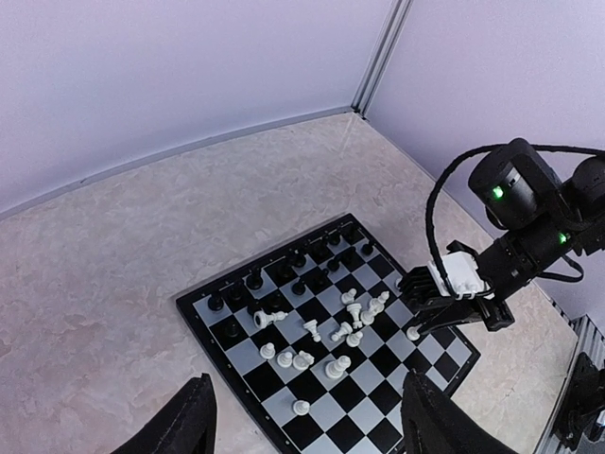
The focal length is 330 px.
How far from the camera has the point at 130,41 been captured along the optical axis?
0.355m

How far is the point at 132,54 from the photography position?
0.372 m

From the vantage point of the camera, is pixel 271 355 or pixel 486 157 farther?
pixel 271 355

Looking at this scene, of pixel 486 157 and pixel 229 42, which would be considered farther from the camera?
pixel 229 42

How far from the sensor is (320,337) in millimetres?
359

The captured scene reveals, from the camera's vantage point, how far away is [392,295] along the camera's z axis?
1.381ft

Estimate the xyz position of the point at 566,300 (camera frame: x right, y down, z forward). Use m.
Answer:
(0.570, 0.157, 0.556)

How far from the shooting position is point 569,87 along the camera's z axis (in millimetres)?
424

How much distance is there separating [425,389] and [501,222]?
26.4 cm

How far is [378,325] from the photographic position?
15.19 inches

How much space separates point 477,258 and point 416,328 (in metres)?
0.122

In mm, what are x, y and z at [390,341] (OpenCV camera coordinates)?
(105, 137, 376)

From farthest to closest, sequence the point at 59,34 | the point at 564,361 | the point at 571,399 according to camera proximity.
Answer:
1. the point at 564,361
2. the point at 571,399
3. the point at 59,34

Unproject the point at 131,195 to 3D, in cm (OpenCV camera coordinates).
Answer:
(-24.5, -4.6, 43.4)

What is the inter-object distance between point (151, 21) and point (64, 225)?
0.296m

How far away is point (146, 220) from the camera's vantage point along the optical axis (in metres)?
0.415

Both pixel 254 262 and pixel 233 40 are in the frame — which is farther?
pixel 233 40

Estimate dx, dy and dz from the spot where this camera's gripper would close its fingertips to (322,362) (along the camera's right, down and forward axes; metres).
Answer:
(0.020, 0.095, 0.246)

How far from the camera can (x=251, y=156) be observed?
549 millimetres

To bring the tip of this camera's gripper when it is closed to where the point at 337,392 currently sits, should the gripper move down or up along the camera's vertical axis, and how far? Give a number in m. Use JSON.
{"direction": "down", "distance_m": 0.122}

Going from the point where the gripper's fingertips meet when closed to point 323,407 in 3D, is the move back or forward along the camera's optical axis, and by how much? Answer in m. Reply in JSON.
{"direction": "forward", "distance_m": 0.214}

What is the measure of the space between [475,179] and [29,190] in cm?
58.9

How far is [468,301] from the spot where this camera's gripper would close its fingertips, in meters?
0.258

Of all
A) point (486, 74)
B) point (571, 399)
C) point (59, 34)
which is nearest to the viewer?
point (59, 34)

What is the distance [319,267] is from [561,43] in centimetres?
57.3

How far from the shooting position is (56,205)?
0.385m

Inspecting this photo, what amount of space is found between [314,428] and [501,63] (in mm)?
668
